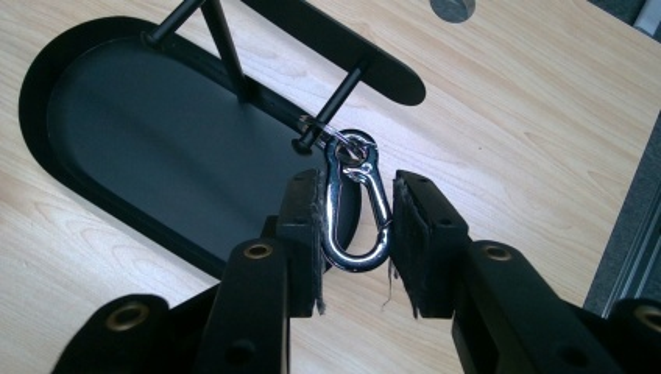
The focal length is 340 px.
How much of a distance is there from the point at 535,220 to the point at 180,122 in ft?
1.141

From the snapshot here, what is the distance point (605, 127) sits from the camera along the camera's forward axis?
13.75 inches

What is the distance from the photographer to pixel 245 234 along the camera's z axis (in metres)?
0.297

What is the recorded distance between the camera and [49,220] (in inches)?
11.21

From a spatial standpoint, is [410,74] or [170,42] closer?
[410,74]

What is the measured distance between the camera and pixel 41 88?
0.946 feet

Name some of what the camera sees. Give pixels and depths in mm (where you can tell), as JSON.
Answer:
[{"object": "end peg", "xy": [331, 109]}, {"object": "silver carabiner", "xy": [354, 211], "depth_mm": 307}]

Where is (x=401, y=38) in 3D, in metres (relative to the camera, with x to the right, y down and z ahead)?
(0.072, -0.149, 0.340)

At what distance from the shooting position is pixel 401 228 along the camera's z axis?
0.094 m

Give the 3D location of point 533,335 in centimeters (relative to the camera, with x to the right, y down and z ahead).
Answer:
(3.1, 2.3, 5.2)

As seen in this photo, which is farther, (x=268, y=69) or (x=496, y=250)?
(x=268, y=69)

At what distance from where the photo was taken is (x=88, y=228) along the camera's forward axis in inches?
11.29

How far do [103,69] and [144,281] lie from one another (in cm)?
19.3

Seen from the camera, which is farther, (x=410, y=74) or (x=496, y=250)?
(x=410, y=74)

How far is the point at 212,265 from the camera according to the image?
11.35 inches

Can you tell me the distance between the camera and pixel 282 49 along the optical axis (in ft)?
1.075

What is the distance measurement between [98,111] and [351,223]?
246 mm

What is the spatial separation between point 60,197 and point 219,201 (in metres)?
0.134
